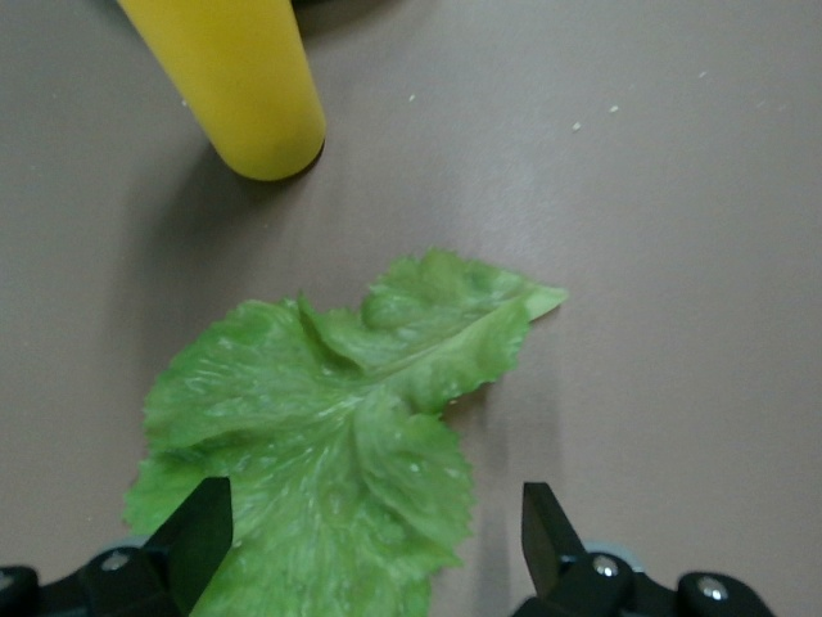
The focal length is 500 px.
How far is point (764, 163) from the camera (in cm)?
21.2
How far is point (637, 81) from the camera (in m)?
0.224
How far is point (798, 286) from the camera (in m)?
0.197
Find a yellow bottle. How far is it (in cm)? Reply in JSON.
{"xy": [233, 54], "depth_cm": 14.7}
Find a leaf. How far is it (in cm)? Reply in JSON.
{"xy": [296, 401], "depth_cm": 16.6}
